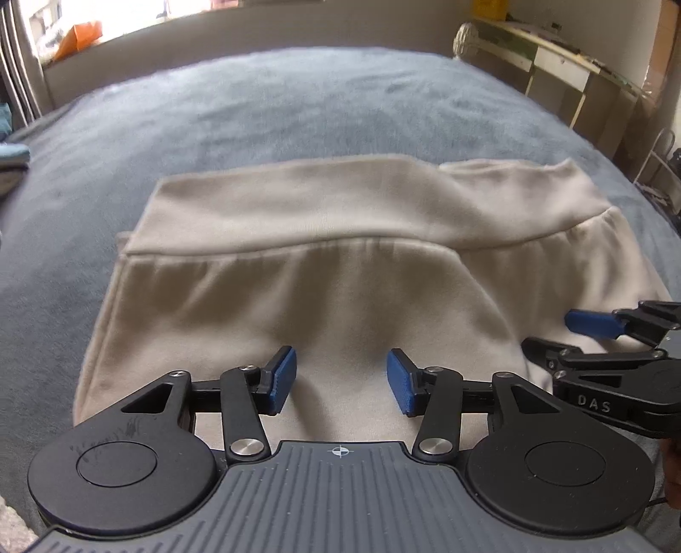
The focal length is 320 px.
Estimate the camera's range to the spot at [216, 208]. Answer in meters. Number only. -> 0.204
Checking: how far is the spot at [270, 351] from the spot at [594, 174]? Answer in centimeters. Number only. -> 55.4
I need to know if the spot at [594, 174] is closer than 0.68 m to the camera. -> yes
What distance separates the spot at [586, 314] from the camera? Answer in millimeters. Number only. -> 189
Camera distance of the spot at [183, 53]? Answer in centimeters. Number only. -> 100.6
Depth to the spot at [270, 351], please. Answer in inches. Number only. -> 6.5
